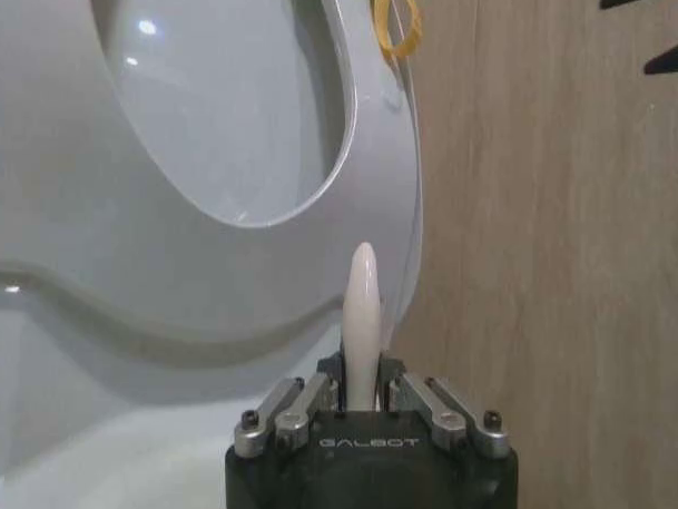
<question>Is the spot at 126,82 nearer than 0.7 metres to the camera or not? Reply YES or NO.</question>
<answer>YES</answer>
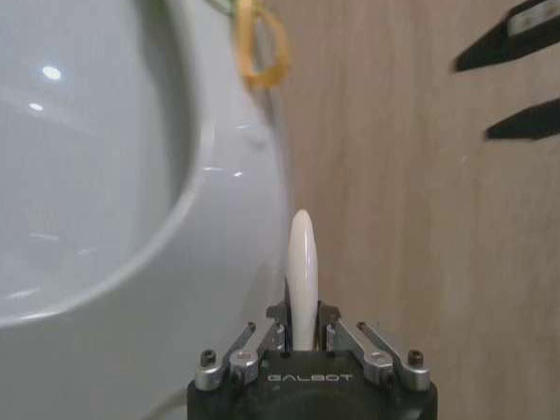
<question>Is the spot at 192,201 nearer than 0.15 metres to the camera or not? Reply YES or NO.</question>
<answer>NO</answer>
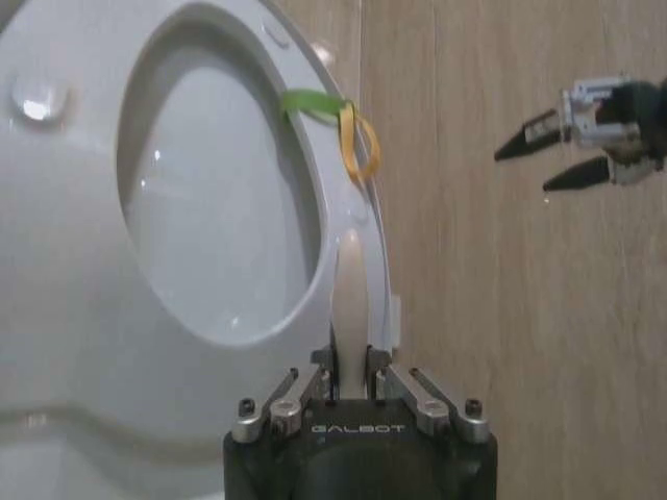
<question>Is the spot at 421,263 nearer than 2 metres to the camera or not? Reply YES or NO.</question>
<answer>YES</answer>
